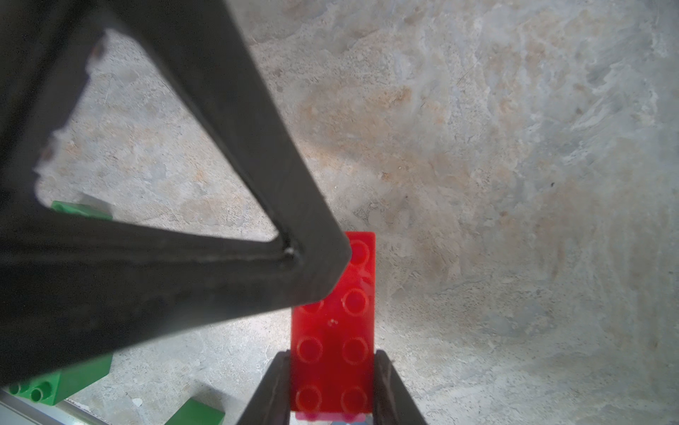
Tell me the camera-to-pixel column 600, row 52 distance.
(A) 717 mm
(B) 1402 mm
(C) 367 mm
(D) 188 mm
(D)
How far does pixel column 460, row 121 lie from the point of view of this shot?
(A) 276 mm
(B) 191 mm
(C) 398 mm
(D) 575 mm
(B)
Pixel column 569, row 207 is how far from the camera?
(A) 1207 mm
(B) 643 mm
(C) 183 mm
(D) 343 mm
(C)
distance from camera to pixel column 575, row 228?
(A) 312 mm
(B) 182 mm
(B)
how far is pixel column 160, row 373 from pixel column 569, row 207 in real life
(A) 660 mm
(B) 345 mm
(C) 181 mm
(B)
